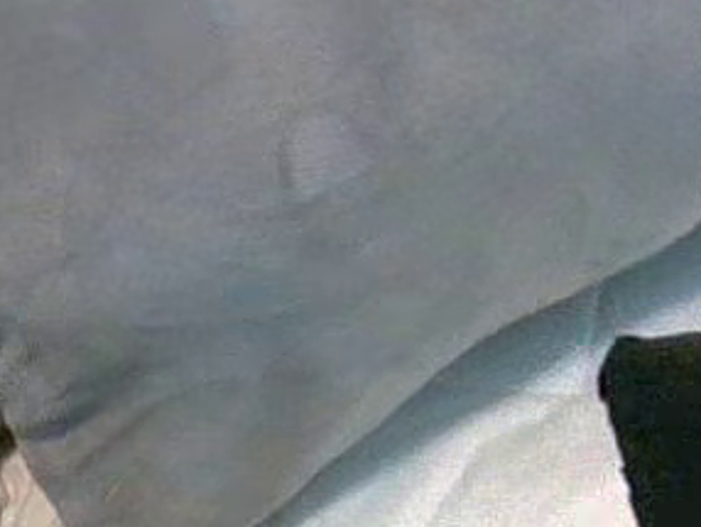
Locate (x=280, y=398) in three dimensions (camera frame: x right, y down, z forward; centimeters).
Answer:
(-2.0, 3.7, 27.0)

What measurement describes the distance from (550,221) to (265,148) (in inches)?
3.30

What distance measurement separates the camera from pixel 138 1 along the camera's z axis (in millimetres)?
247

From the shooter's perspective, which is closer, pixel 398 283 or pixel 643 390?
pixel 643 390

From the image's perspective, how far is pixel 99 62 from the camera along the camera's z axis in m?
0.245

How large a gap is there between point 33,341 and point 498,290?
12.7 centimetres

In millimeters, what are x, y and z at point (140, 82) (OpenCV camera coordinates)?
(-52, -44, 242)

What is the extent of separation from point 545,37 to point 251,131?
80mm

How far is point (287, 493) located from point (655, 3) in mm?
166

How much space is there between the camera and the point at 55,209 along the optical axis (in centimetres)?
24.2

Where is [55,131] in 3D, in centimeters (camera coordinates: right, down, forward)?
(-7.4, -3.3, 24.3)

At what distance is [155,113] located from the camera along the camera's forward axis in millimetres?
241

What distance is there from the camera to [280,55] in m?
0.244

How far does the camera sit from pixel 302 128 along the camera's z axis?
0.798 feet

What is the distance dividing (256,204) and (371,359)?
5.9cm

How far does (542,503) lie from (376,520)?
0.048 meters

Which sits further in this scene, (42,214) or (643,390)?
(42,214)

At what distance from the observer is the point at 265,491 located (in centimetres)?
28.6

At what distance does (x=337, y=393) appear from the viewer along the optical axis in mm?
278

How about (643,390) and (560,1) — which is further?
(560,1)

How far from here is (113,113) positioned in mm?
242
